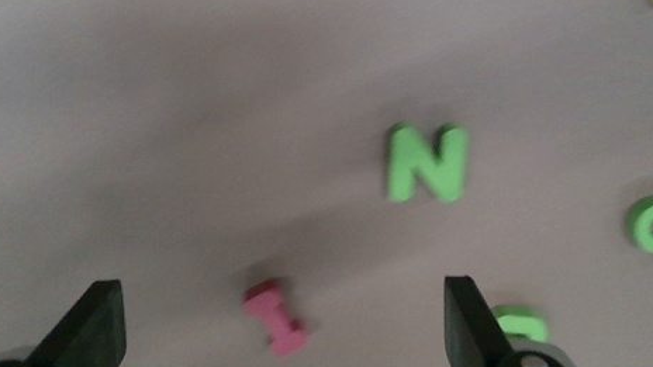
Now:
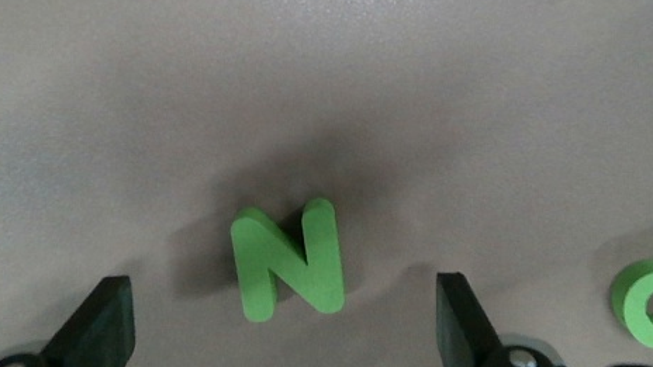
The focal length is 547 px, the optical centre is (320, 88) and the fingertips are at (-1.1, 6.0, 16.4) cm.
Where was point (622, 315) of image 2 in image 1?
[634, 228]
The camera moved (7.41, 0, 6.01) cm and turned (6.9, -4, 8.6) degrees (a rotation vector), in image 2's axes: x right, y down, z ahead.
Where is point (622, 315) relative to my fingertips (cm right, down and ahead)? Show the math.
In image 1: (634, 228)
Lens distortion: small
With the camera's turn undone = (634, 228) rotated by (-6.9, 4, -8.6) degrees = (724, 252)
Parallax in x = 724 - 622 = 102 px
Pixels from centre = 724 - 320 = 404 px
Depth = (focal length · move right - pixels from centre · move ahead) / parallax = (547 · 7.41 - 404 · 6.01) / 102 = (4053.27 - 2428.04) / 102 = 1625.23 / 102 = 15.9 cm
Right of the camera ≈ 8.9 cm
Down from the camera ≈ 6.7 cm
From the fingertips = (right, down, depth) - fingertips = (8.9, 6.7, 15.9) - (-1.1, 6.0, 16.4) = (10.0, 0.7, -0.5) cm
Would closing now pinch that exact spot? no
